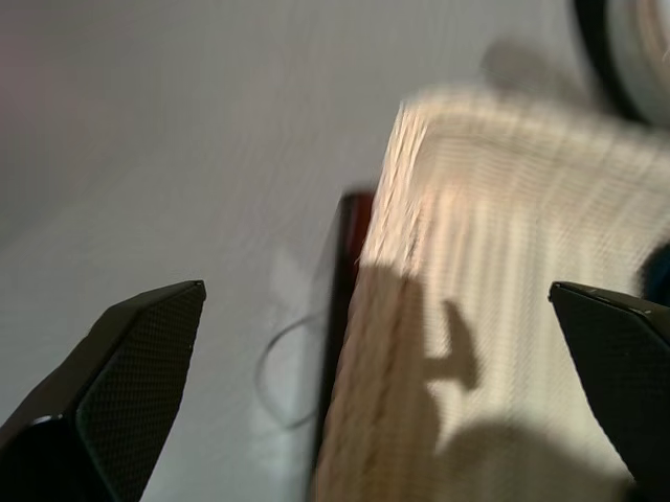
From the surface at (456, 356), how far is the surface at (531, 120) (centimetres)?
around 13.7 cm
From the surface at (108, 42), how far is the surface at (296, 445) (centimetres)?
around 81.1 cm
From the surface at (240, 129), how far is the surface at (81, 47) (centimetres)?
around 39.5 cm
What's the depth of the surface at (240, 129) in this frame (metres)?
around 0.700 m
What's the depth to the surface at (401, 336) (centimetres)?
around 24.2 cm
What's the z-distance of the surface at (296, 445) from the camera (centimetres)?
around 57.2 cm
